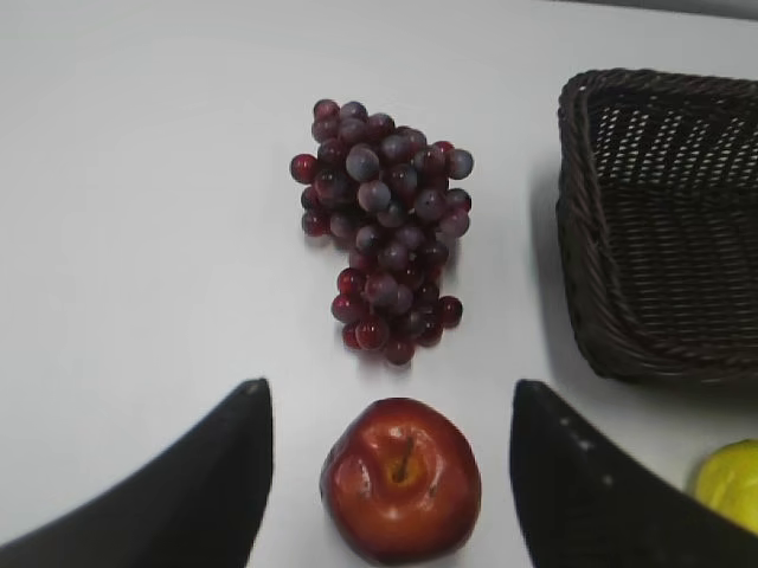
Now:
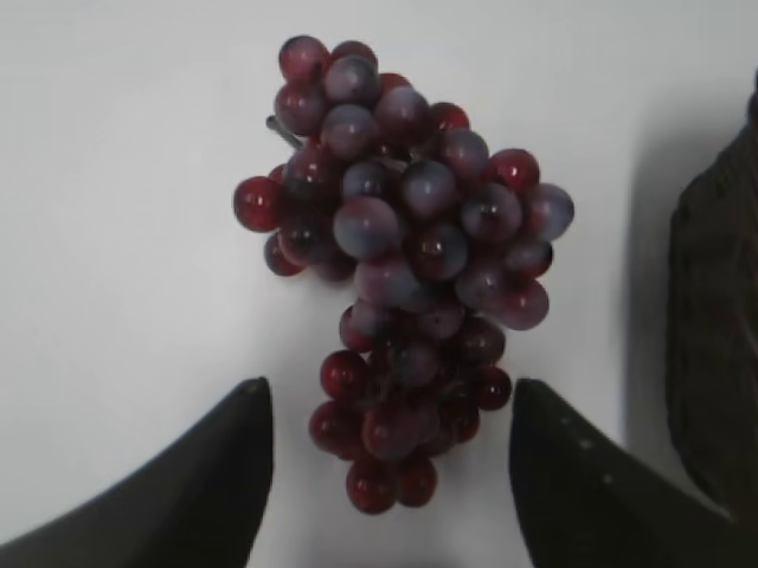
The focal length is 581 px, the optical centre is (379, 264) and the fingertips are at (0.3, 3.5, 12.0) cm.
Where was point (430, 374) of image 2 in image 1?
[403, 265]
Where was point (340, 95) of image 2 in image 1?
[346, 116]
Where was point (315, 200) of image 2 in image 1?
[335, 162]
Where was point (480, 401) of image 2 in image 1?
[442, 320]
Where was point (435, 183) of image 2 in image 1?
[398, 145]
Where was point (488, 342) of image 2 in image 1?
[438, 250]
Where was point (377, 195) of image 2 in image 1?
[368, 148]
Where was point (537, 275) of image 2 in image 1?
[461, 208]
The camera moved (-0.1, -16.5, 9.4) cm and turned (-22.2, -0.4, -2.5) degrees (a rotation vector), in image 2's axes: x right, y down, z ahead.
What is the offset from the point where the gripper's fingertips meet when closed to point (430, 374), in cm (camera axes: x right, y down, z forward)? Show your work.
In image 1: (403, 265)
Lens distortion: small
Corrected for the turn = (403, 265) rotated by (22.2, 0.4, 2.5) degrees = (414, 29)
Disparity in y = 29 - 374 = -345 px
Pixels from centre = 29 - 264 = -235 px
Depth = (focal length * move down - pixels from centre * move ahead) / disparity = (581 * (-16.5) - (-235) * 9.4) / (-345) = (-9586.5 - (-2209)) / (-345) = -7377.5 / (-345) = 21.4 cm
Right of the camera = (x - centre x) * depth / focal length = (430 - 379) * 21.4 / 581 = 1.9 cm
Down from the camera = (y - centre y) * depth / focal length = (374 - 264) * 21.4 / 581 = 4.1 cm
Offset = (right, down, depth) - fingertips = (1.9, 4.1, 21.4) - (0.3, 3.5, 12.0) = (1.6, 0.6, 9.4) cm
Between the fingers? no
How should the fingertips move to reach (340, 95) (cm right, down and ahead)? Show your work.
In image 1: (346, 116)
Lens distortion: small
Corrected for the turn = (346, 116) rotated by (22.2, 0.4, 2.5) degrees = (357, -167)
Disparity in y = -167 - 95 = -262 px
Pixels from centre = -167 - 264 = -431 px
Depth = (focal length * move down - pixels from centre * move ahead) / disparity = (581 * (-16.5) - (-431) * 9.4) / (-262) = (-9586.5 - (-4051.4)) / (-262) = -5535.1 / (-262) = 21.1 cm
Right of the camera = (x - centre x) * depth / focal length = (340 - 379) * 21.1 / 581 = -1.4 cm
Down from the camera = (y - centre y) * depth / focal length = (95 - 264) * 21.1 / 581 = -6.1 cm
Offset = (right, down, depth) - fingertips = (-1.4, -6.1, 21.1) - (0.3, 3.5, 12.0) = (-1.7, -9.6, 9.1) cm
Between the fingers? no
